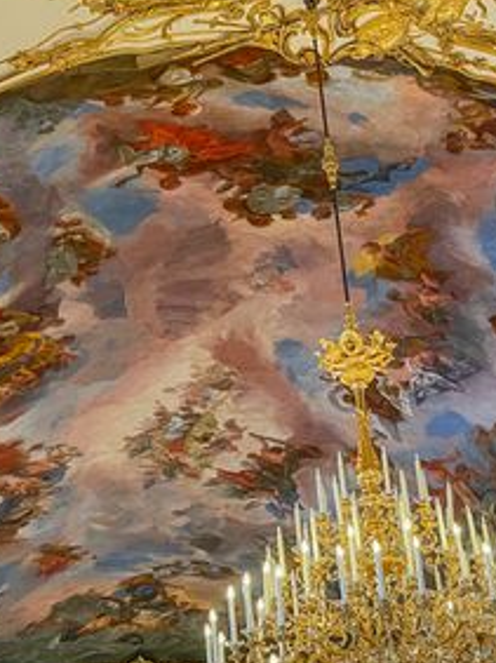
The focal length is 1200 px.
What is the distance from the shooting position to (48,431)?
14.4m

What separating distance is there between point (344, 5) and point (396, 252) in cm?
372

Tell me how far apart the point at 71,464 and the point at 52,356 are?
9.36ft

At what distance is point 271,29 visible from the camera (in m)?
8.71

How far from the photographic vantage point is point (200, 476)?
53.9 feet

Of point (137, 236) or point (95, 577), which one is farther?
point (95, 577)

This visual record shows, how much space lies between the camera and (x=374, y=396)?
14.0 metres

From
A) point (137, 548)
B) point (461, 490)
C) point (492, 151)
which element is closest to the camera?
point (492, 151)

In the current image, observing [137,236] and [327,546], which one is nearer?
[327,546]

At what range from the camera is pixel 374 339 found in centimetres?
908

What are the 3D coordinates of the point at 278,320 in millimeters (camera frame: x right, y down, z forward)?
(335, -120, 13079)

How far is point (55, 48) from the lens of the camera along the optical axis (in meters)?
8.50

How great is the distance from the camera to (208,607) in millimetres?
20972

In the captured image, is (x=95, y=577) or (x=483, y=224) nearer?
(x=483, y=224)

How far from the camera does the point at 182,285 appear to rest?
12306 mm

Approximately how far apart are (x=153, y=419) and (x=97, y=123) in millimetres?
5850

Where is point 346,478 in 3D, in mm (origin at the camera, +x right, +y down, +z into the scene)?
(1329, 1962, 16230)

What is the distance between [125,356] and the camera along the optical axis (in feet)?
43.8

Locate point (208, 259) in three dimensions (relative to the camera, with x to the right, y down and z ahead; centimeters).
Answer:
(-40, -72, 1199)

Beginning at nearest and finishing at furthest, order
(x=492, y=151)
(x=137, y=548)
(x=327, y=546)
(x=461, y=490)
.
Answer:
(x=327, y=546)
(x=492, y=151)
(x=461, y=490)
(x=137, y=548)

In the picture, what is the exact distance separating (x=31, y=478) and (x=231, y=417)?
268 cm

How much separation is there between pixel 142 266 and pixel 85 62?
3.38 meters

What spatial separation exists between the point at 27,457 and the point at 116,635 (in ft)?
25.2
